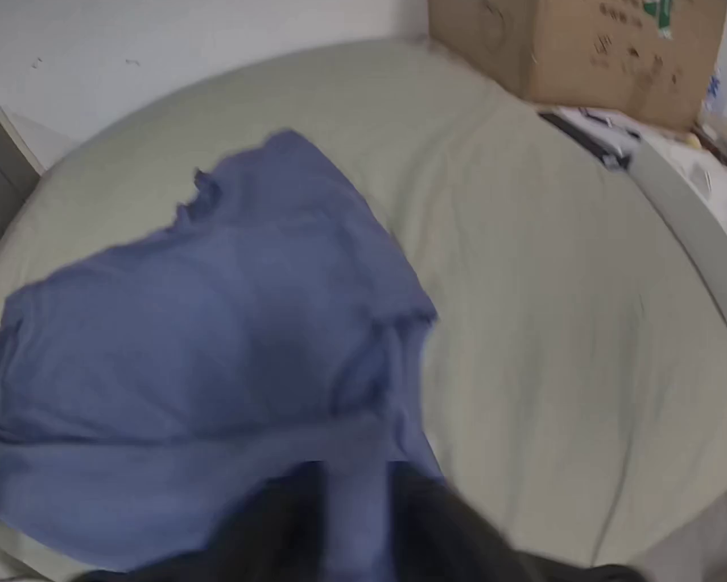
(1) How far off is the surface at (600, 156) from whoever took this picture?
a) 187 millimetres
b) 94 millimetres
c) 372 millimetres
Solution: c
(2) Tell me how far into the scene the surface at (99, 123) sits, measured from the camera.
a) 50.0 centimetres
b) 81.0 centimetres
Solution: b
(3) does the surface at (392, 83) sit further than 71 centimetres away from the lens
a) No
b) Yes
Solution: a
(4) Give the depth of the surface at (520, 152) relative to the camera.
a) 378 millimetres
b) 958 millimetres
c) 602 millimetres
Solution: a
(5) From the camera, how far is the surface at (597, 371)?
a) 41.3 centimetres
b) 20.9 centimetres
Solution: b
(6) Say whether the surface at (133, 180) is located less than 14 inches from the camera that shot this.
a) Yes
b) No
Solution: b
